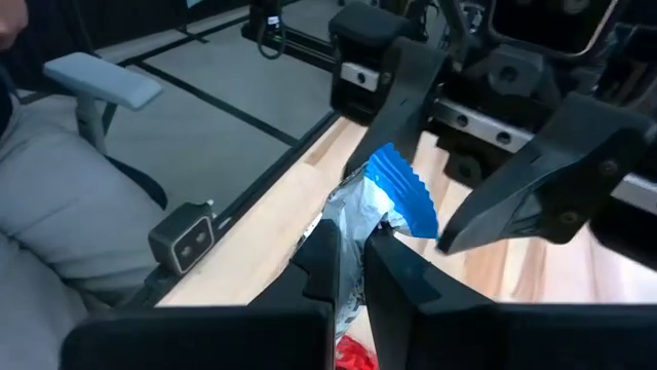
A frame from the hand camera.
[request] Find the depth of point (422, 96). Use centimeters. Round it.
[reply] Around 14 cm
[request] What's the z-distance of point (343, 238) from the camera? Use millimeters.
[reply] Around 96 mm
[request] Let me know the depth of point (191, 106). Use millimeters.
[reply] Around 1822 mm
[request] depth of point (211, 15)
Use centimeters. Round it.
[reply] Around 260 cm
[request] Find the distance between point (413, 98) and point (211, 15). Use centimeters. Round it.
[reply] Around 292 cm
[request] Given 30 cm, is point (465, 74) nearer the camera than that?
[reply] Yes
